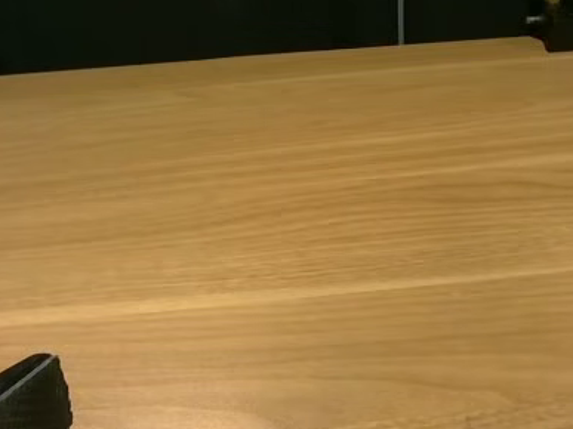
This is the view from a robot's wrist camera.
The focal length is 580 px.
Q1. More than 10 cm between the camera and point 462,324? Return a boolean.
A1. True

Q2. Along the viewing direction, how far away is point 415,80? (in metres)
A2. 0.513

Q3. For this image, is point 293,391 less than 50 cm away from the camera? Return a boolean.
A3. True

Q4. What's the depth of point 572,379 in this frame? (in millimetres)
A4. 253

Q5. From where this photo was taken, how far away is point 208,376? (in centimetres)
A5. 27.7

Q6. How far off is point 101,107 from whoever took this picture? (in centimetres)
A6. 52.1

